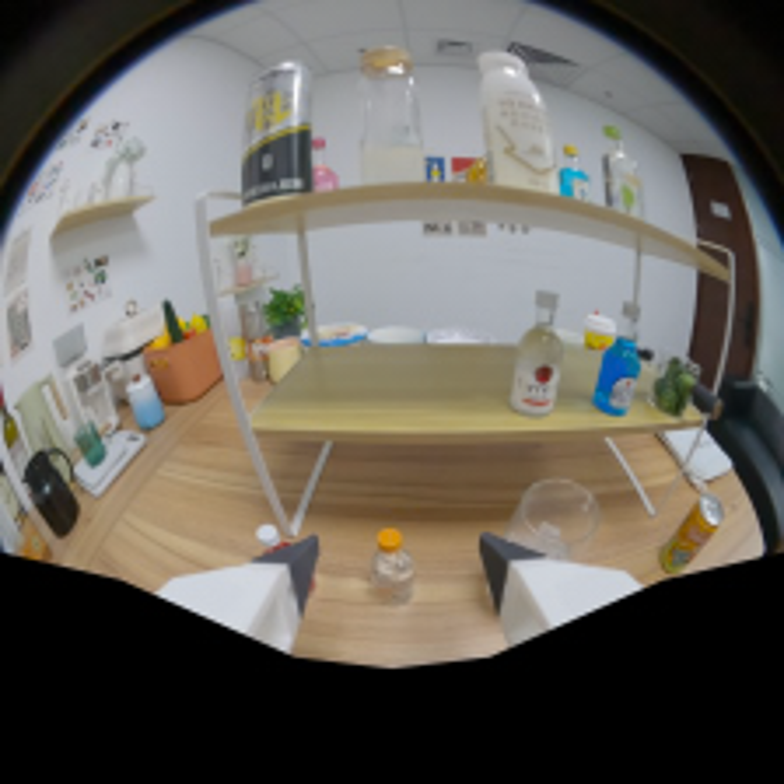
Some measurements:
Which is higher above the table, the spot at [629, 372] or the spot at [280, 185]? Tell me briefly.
The one that's higher is the spot at [280, 185].
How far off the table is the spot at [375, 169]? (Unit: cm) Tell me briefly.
The spot at [375, 169] is 34.3 centimeters above the table.
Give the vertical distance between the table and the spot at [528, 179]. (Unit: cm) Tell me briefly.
Relative to the table, the height of the spot at [528, 179] is 33.9 centimeters.
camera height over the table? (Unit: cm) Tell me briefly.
The lens's height over the table is 28.8 centimeters.
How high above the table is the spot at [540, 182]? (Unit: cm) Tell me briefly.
The spot at [540, 182] is 33.8 centimeters above the table.
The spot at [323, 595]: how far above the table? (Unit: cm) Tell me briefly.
Measured up from the table, the spot at [323, 595] is at 0.0 centimeters.
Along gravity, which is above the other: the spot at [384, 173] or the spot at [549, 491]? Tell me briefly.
Of the spot at [384, 173] and the spot at [549, 491], the spot at [384, 173] is higher.
